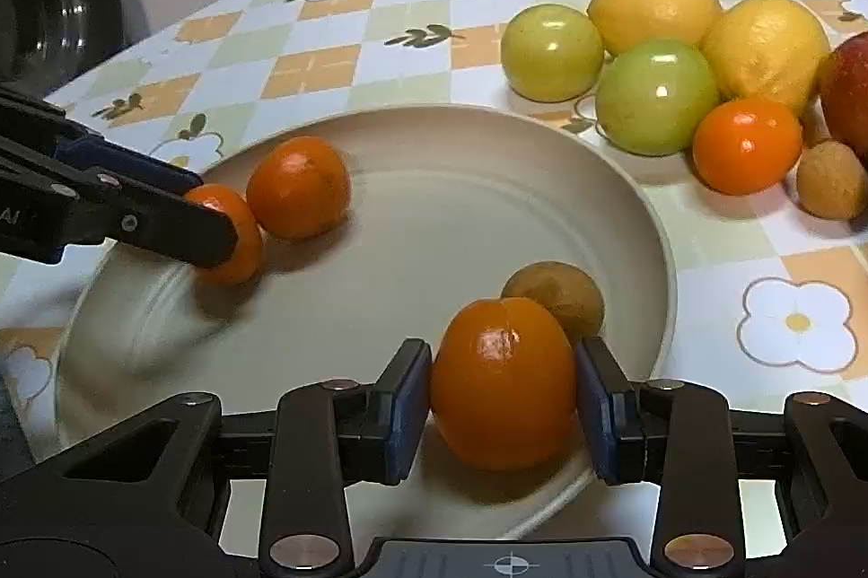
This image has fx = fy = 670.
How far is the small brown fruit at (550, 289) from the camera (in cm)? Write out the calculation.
Real span: about 2.7 cm
Edges: (520, 269), (601, 324)
Apparent span = sqrt((601 - 520)^2 + (324 - 269)^2) = 98 px
Distance = focal length * real span / apparent span = 670 * 2.7 / 98 = 18.5 cm
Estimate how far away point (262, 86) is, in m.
0.37
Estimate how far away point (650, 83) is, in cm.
24.7
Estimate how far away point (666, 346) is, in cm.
14.9
